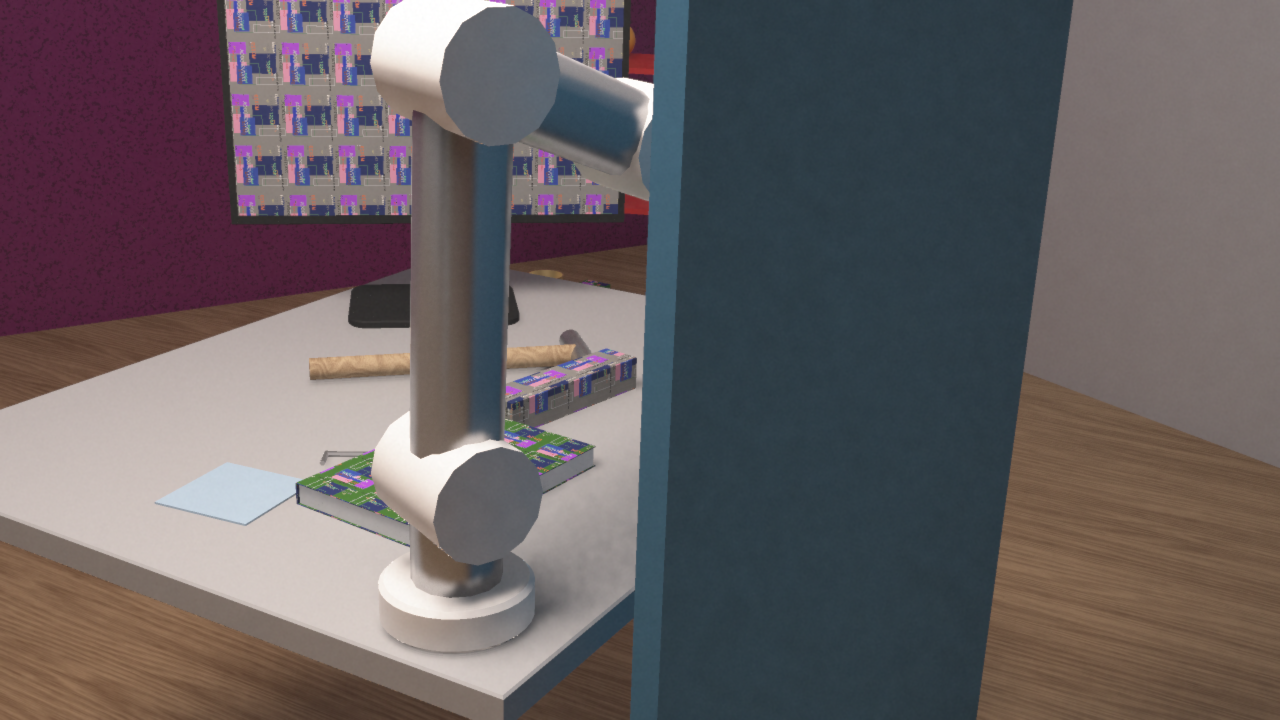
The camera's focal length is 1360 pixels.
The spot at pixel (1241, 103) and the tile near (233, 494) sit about 269.1 cm from each other.
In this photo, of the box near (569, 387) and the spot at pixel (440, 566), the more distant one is the box near (569, 387).
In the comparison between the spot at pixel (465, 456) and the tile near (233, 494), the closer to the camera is the spot at pixel (465, 456).
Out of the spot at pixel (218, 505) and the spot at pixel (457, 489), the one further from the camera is the spot at pixel (218, 505).
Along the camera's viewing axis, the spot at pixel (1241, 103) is 315.0 cm out.
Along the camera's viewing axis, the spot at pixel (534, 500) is 101.3 cm out.
